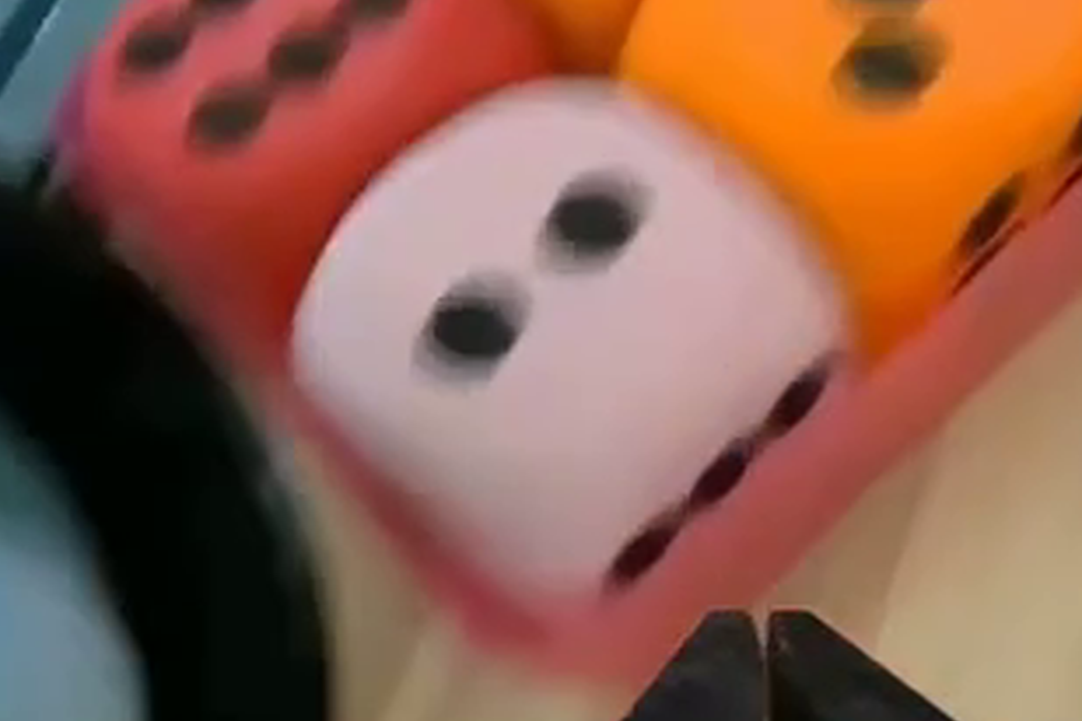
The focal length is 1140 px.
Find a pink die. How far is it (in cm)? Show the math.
Position in the image: (544, 330)
Edge pixels: (392, 482), (719, 156)
Span in pixels = √((719 - 392)² + (482 - 156)²) = 462 px
Real span ≈ 7.8 cm
Depth = focal length · real span / span in pixels = 1140 · 7.8 / 462 = 19.2 cm
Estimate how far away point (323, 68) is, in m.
0.220
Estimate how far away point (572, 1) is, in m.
0.231
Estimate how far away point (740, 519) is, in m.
0.208
